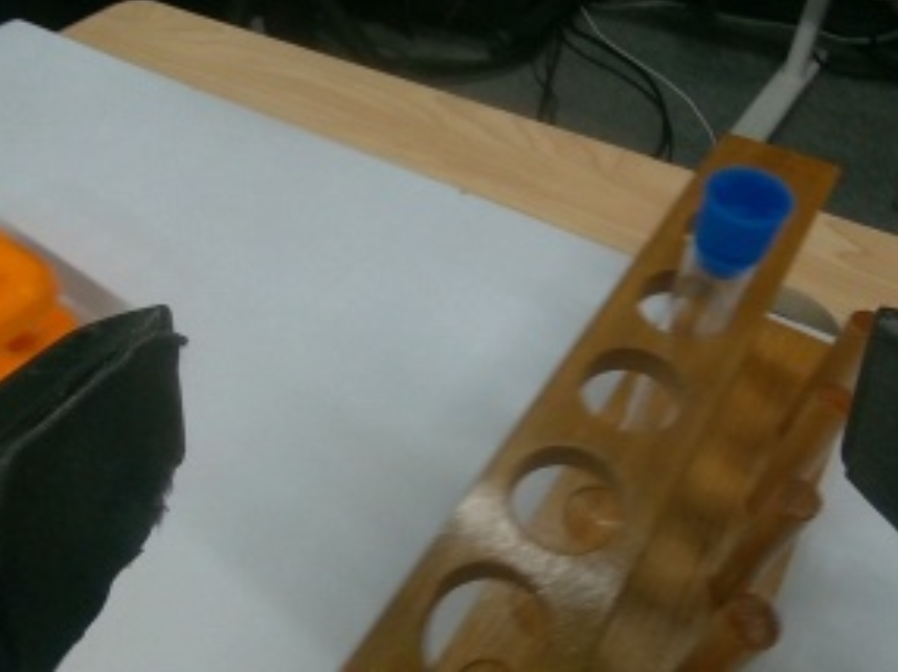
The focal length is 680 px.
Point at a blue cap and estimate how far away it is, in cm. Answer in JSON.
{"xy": [745, 196], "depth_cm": 13.4}
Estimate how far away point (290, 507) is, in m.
0.23
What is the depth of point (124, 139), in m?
0.39
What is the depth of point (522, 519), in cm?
21.9
